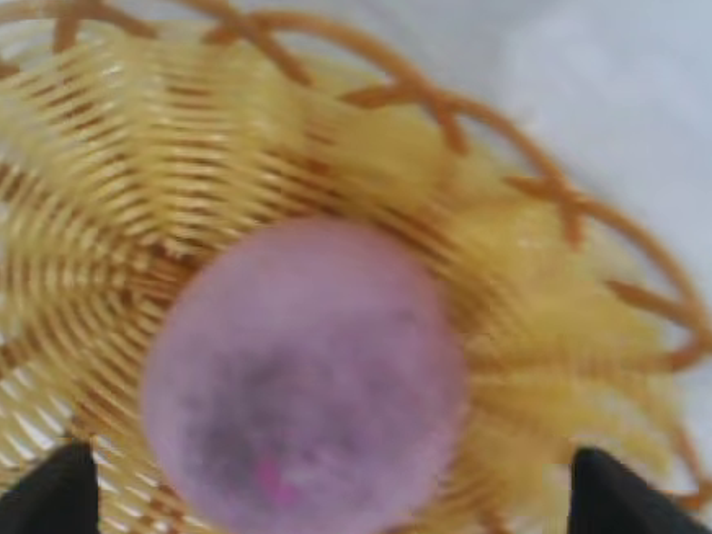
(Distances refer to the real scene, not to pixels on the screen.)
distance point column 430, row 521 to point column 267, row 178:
3.3 inches
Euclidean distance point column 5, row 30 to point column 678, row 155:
5.2 inches
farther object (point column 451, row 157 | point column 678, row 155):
point column 678, row 155
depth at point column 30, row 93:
5.7 inches
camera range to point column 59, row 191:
6.5 inches
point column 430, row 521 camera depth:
7.3 inches
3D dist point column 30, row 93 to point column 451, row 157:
2.9 inches
